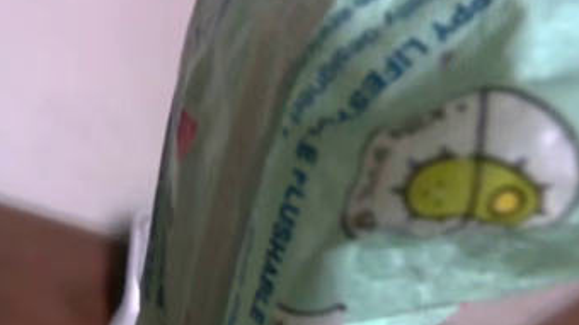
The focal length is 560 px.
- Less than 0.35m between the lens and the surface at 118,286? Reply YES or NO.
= NO
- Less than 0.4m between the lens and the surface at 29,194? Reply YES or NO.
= NO
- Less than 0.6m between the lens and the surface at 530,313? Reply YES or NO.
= NO
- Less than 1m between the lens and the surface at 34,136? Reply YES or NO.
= YES
